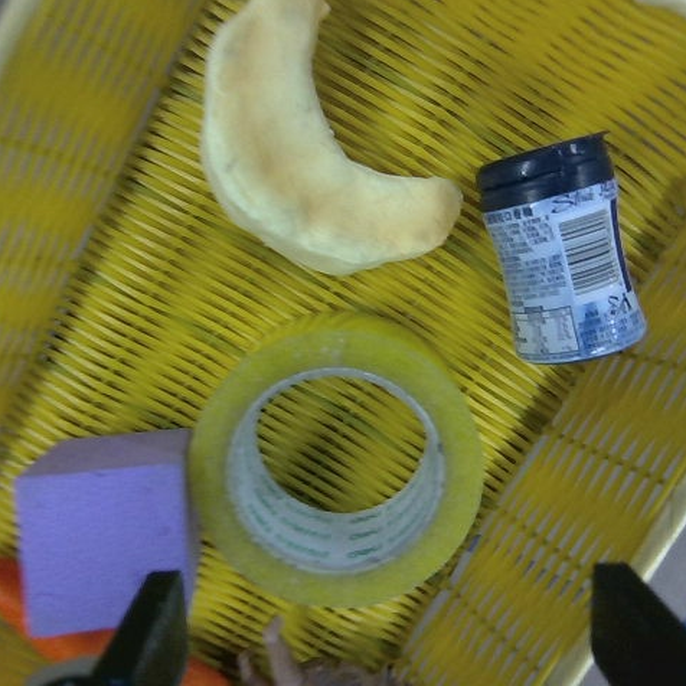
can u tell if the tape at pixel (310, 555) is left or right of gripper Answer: left
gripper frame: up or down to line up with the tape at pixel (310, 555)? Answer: down
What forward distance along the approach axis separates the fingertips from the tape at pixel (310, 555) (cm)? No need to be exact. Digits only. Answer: 10
